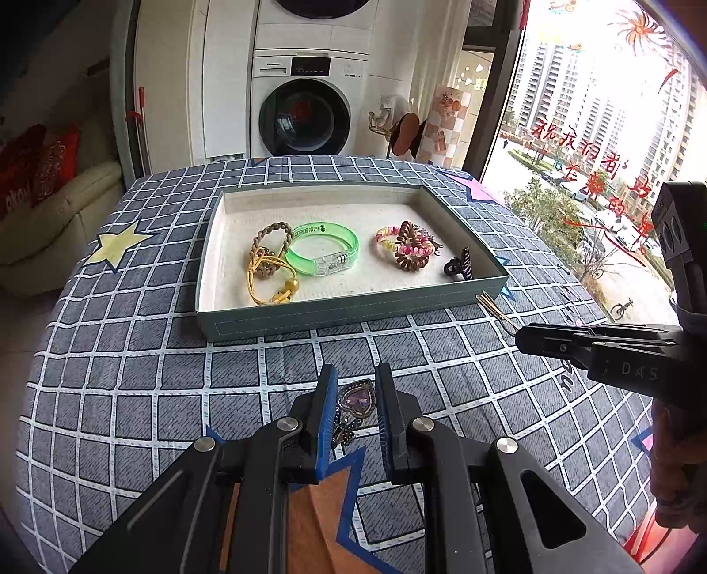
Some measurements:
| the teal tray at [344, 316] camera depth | 21.6 cm |
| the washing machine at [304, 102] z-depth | 104.4 cm |
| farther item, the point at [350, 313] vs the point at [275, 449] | The point at [350, 313] |
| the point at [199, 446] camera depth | 5.8 cm |
